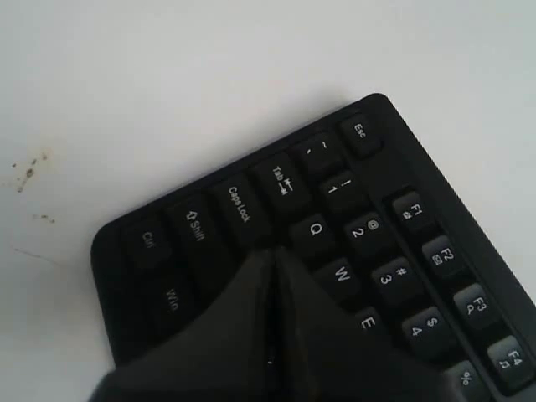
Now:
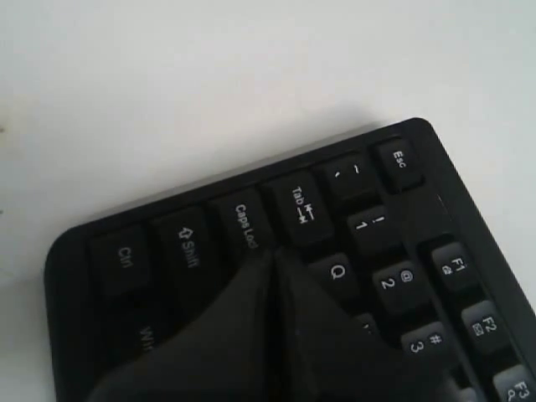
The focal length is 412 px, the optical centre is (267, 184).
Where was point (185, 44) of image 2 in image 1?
[178, 65]
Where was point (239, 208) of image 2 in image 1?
[231, 190]
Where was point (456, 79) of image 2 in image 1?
[415, 54]
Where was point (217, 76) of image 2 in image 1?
[207, 87]
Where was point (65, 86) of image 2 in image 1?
[88, 116]
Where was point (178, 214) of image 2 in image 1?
[185, 202]
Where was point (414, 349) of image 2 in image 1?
[384, 281]
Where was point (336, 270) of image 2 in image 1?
[314, 228]
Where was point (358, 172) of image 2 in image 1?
[325, 146]
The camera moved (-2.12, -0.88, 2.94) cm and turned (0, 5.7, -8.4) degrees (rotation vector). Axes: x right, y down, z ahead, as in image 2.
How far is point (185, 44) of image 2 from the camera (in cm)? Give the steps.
In image 1: (178, 65)
Lens distortion: small
Corrected for the turn = (178, 65) rotated by (0, -5.7, 8.4) degrees = (153, 47)
Disparity in x = 153 - 185 = -32 px
Pixels from centre = 153 - 267 = -114 px
Depth = (focal length * move right - pixels from centre * move ahead) / disparity = (412 * (-2.12) - (-114) * 2.94) / (-32) = (-873.44 - (-335.16)) / (-32) = -538.28 / (-32) = 16.8 cm
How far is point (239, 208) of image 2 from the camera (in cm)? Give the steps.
In image 1: (231, 190)
Lens distortion: small
Corrected for the turn = (231, 190) rotated by (0, -5.7, 8.4) degrees = (189, 182)
Disparity in x = 189 - 239 = -50 px
Pixels from centre = 189 - 267 = -78 px
Depth = (focal length * move right - pixels from centre * move ahead) / disparity = (412 * (-2.12) - (-78) * 2.94) / (-50) = (-873.44 - (-229.32)) / (-50) = -644.12 / (-50) = 12.9 cm
